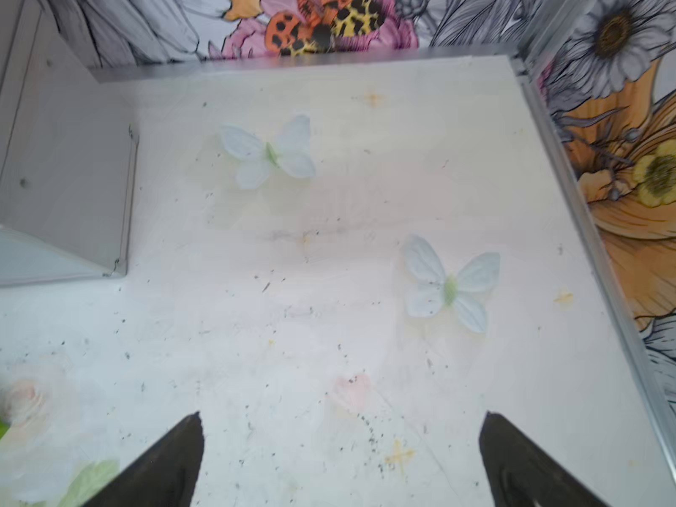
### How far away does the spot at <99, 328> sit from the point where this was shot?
The distance between the camera and the spot at <99, 328> comes out to 26.2 centimetres.

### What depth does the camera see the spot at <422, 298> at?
The spot at <422, 298> has a depth from the camera of 28.8 centimetres.

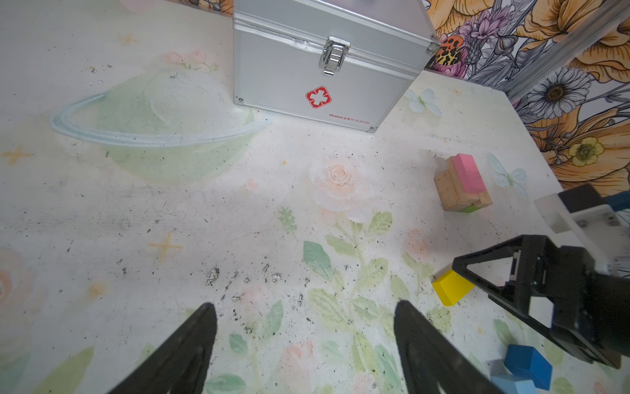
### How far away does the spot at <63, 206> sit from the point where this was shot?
The distance between the camera and the spot at <63, 206> comes out to 23.1 centimetres.

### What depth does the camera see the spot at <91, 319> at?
The spot at <91, 319> has a depth from the camera of 20.1 centimetres.

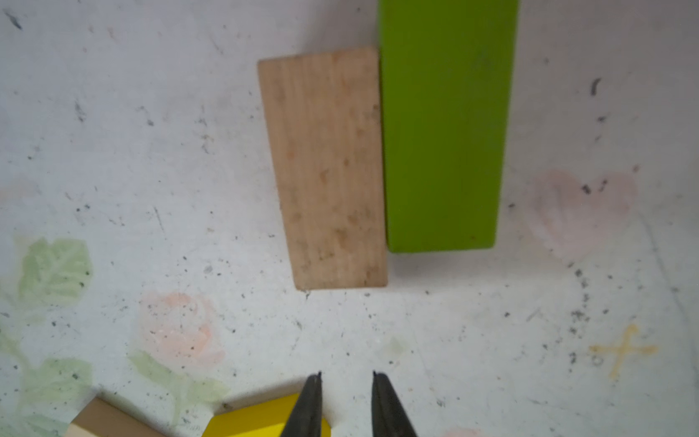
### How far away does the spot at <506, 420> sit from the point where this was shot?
The distance between the camera and the spot at <506, 420> comes out to 13.5 centimetres.

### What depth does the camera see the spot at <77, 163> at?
The spot at <77, 163> has a depth from the camera of 11.1 centimetres.

